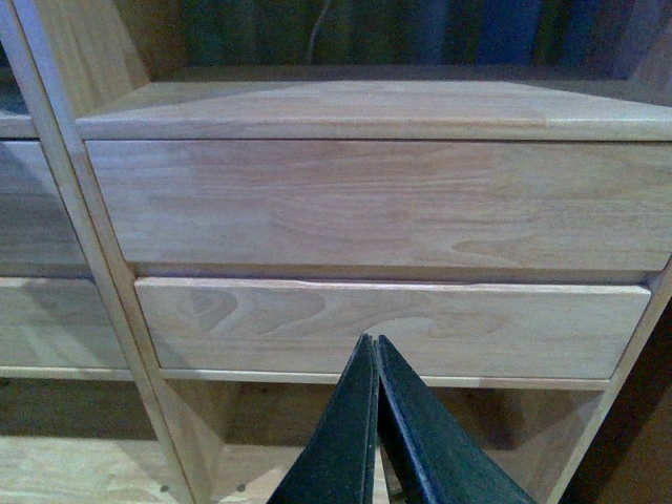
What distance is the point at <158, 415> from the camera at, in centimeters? 58.3cm.
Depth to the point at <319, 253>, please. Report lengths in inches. It's 16.6in away.
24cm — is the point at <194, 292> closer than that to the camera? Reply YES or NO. NO
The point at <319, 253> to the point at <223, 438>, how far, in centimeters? The distance is about 62.4cm.
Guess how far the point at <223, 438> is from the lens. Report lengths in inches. Roughly 34.1in.
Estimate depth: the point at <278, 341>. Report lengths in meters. About 0.496m.
